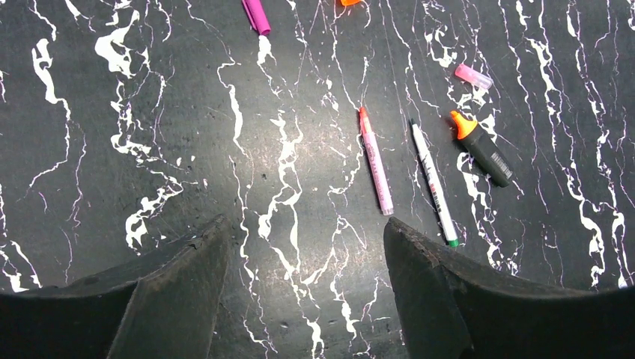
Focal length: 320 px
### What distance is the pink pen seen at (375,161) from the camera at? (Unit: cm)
30.7

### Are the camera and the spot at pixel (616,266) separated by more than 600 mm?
no

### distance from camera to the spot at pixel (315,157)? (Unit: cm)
30.4

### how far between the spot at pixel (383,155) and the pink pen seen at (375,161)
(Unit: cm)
1.7

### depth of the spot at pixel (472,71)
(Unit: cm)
33.5

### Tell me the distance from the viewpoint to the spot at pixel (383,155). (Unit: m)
0.320

